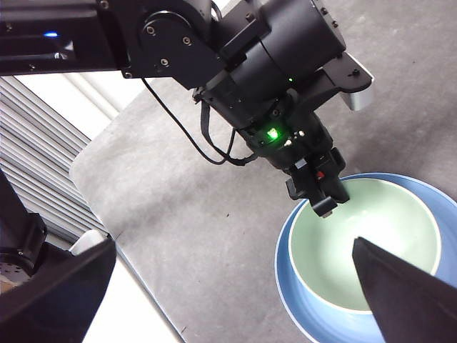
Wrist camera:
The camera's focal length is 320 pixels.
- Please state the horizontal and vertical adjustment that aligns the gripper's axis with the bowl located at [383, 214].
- To center the bowl located at [383, 214] on the tool axis, the gripper moves 165 mm right and 103 mm down.
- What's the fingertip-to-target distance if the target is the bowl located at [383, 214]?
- The fingertips are 288 mm from the bowl located at [383, 214].
